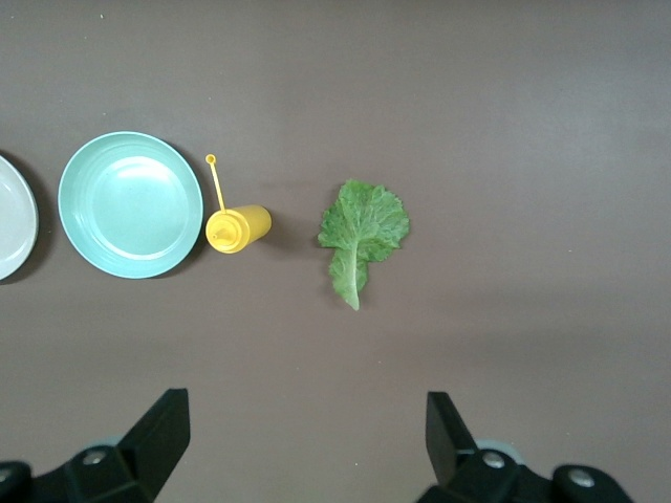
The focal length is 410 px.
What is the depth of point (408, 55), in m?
0.54
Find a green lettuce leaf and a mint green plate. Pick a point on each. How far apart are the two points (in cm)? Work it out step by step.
Green lettuce leaf: at (367, 224), depth ≈ 55.3 cm
Mint green plate: at (129, 191), depth ≈ 56.5 cm
Offset across the image ≈ 33.6 cm
Depth offset = 56.5 − 55.3 = 1.2 cm
Straight-line distance = √(offset across the image² + depth offset²) = √(33.6² + 1.2²) = 33.6 cm
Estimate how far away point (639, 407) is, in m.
0.60
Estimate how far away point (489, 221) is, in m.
0.57
